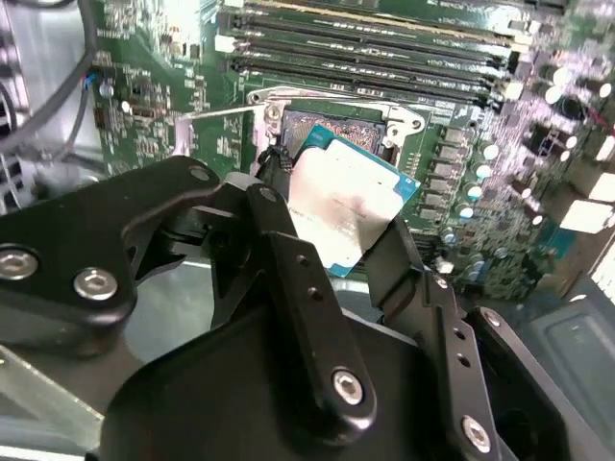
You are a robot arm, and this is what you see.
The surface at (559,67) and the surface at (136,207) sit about 220 mm from each other.
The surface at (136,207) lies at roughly 84 mm from the camera.
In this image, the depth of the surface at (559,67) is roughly 197 mm.
